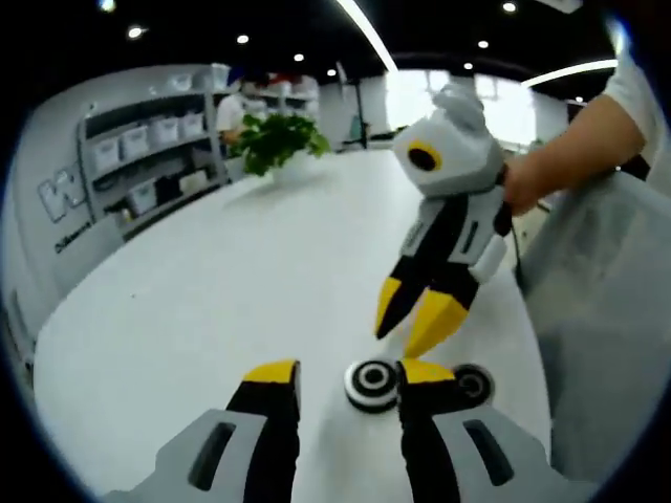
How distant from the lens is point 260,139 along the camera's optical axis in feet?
2.039

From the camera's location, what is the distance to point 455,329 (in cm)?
12.1

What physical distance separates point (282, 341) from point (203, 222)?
54.4 centimetres

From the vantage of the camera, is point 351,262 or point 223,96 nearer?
point 351,262

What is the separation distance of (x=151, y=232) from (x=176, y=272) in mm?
541

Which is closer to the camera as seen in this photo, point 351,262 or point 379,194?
point 351,262

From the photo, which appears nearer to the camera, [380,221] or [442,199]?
[442,199]

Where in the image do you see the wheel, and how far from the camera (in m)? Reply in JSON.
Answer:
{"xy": [372, 386], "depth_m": 0.129}

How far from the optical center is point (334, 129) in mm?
4451

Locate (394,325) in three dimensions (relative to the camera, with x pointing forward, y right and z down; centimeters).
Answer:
(16.3, 4.0, 5.2)

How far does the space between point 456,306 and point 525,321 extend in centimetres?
13.5

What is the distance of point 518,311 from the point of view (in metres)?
0.179

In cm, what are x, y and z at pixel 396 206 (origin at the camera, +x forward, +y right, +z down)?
(46.5, 11.7, -10.9)

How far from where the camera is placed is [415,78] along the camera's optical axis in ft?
11.565

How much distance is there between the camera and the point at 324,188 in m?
0.675

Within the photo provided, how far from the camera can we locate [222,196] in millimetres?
854

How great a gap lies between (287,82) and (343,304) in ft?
12.733

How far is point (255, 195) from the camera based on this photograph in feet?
2.445
